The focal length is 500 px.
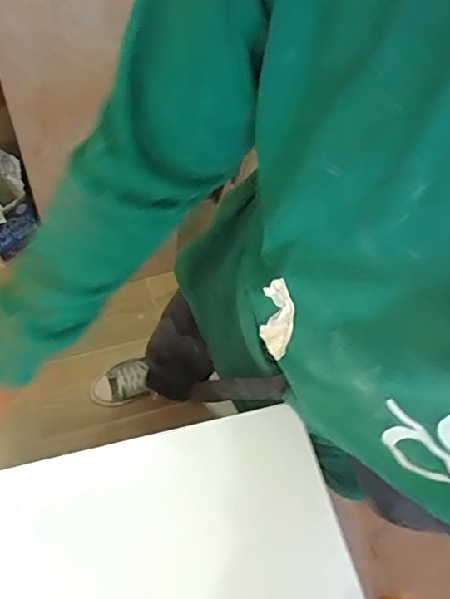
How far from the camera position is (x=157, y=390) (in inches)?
49.75

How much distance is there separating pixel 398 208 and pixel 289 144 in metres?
0.068

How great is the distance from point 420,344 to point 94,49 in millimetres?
743

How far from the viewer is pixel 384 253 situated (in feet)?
0.929

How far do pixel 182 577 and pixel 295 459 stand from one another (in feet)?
0.444

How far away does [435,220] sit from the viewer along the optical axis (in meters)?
0.244

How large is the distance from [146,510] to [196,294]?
0.865ft

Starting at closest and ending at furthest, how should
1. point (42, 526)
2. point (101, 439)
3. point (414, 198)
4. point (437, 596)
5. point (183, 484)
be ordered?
point (414, 198)
point (42, 526)
point (183, 484)
point (437, 596)
point (101, 439)

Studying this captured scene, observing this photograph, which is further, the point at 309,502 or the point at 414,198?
the point at 309,502

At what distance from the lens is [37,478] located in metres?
0.403

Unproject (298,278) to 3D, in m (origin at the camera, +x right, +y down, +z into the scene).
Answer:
(0.045, -0.014, 0.344)

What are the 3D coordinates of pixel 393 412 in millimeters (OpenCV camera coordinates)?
(100, 70, 333)

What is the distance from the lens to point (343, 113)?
24.2 centimetres

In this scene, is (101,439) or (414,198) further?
(101,439)

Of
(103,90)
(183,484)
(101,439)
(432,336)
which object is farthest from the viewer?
(101,439)

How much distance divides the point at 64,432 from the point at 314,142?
1200 mm

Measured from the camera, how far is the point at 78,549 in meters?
0.393

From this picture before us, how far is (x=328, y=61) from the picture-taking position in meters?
0.234

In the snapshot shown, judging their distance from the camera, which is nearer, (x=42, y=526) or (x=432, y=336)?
(x=432, y=336)

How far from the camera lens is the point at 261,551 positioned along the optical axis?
0.422 m

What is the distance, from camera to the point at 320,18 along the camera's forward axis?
225 mm

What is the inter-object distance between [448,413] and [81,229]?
26.9cm

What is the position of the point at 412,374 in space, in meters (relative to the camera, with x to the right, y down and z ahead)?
(0.098, 0.040, 0.294)
